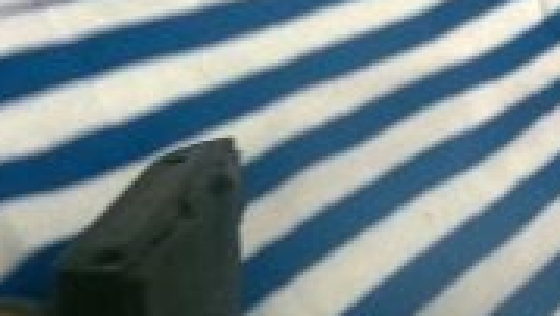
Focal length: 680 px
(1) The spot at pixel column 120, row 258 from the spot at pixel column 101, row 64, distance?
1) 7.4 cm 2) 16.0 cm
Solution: 1
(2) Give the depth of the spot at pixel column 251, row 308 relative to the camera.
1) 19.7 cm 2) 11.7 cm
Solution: 2
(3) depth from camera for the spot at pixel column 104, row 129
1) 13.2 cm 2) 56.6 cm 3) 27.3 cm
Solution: 1
